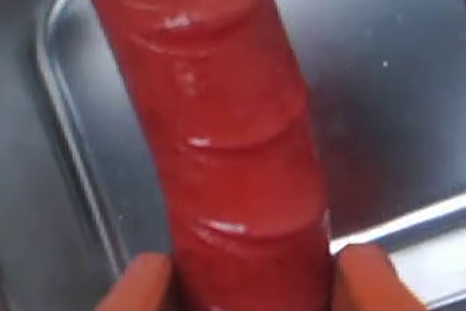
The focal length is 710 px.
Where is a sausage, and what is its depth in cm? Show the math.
Position in the image: (212, 188)
Edges: (148, 143), (309, 98)
Size in the image = √((309 − 148)² + (143 − 98)²) = 167 px
Actual size ≈ 2.5 cm
Depth = focal length × actual size / size in the image = 710 × 2.5 / 167 = 10.6 cm
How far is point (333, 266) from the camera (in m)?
0.11
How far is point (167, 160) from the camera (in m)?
0.10
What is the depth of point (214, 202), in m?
0.10
